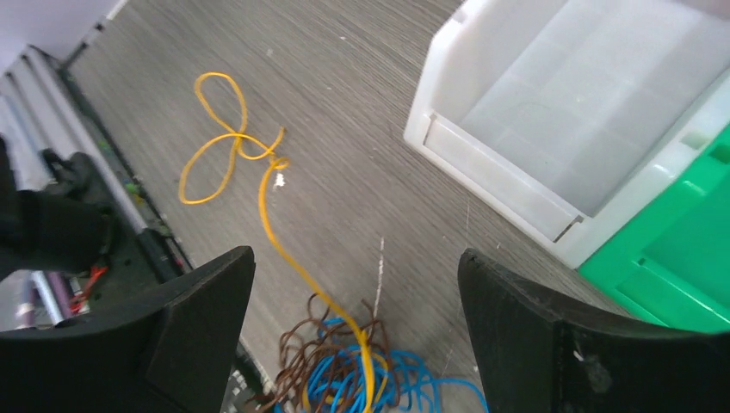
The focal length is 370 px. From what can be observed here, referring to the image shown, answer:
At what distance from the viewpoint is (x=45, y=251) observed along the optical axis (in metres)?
0.275

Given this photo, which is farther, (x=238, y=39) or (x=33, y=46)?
(x=33, y=46)

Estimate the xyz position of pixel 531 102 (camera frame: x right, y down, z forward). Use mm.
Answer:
(110, -70, 238)

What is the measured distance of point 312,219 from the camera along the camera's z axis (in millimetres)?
274

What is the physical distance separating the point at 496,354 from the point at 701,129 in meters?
0.119

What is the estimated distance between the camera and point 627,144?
0.213 meters

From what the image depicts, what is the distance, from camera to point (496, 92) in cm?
24.7

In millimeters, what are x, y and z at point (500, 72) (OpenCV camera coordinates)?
(92, -91, 244)

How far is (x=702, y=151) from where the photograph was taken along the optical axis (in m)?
0.136

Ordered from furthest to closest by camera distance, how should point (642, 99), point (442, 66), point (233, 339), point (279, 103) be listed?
point (279, 103)
point (642, 99)
point (442, 66)
point (233, 339)

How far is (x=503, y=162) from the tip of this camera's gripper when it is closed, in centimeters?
9.9

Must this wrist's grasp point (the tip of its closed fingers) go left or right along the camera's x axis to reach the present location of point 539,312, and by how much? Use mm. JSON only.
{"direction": "right", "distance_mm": 43}

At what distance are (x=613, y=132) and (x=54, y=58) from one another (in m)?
0.627

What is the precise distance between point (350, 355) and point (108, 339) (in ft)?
0.478

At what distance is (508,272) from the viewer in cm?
11.2

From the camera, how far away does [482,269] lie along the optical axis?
12.0cm

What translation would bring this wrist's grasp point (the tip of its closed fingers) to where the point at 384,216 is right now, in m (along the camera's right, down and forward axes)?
(0.019, -0.014, 0.106)

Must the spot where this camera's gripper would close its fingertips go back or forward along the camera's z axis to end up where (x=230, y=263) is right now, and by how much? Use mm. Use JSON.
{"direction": "back", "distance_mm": 25}

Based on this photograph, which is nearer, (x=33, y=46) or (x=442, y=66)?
(x=442, y=66)

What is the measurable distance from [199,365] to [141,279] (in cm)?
24.5

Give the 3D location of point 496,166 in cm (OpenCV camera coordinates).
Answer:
(7.1, -2.3, 19.5)

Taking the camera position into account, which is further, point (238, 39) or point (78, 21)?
point (78, 21)

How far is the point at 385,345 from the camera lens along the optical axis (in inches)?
9.17

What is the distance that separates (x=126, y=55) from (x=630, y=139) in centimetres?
46.3

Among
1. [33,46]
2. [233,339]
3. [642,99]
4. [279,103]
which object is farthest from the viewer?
[33,46]

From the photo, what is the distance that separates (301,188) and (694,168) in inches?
8.80

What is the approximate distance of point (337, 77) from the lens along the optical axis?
295 mm
